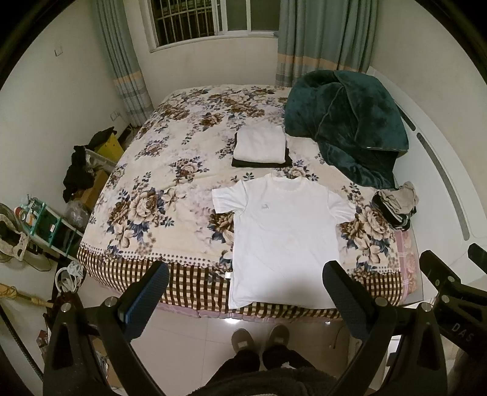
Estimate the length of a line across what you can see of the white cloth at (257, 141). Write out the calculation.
True span ≈ 25.3 cm
Edge pixels: (236, 141), (286, 143)
Span in the image = √((286 − 236)² + (143 − 141)²) = 50 px
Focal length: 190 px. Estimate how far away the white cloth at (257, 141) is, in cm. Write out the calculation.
Distance = focal length × true span / span in the image = 190 × 25.3 / 50 = 96.1 cm
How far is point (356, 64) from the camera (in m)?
1.15
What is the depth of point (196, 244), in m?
0.73
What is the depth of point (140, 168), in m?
0.97
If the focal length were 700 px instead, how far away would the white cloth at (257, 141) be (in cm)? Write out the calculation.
Distance = focal length × true span / span in the image = 700 × 25.3 / 50 = 354.2 cm
